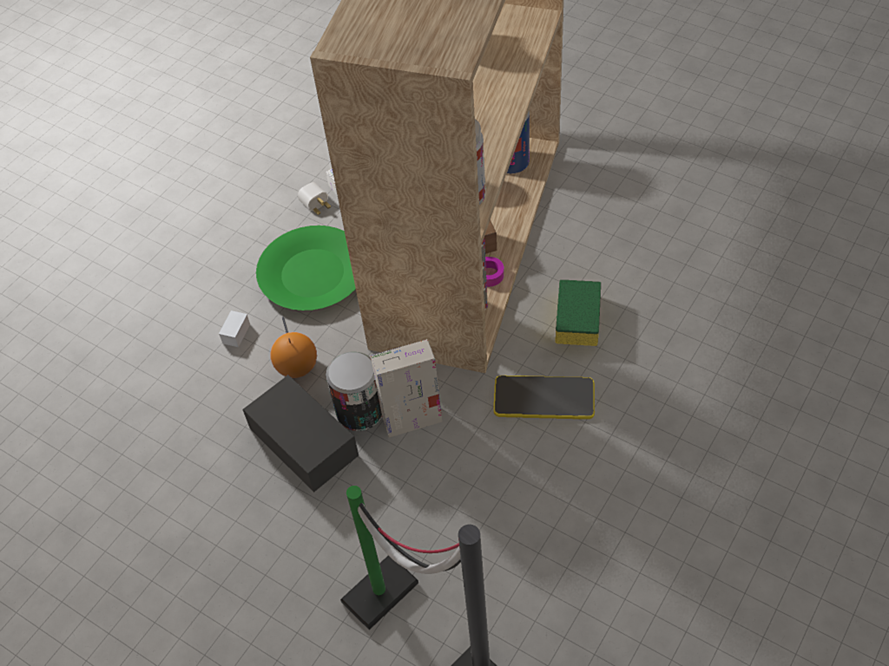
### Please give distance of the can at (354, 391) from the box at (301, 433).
0.10 m

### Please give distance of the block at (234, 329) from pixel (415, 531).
0.46 m

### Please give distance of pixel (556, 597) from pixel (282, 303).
0.66 m

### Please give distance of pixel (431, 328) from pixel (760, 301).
0.54 m

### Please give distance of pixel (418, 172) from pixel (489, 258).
0.44 m

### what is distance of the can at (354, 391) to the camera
1.57 m

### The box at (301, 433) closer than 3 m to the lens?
yes

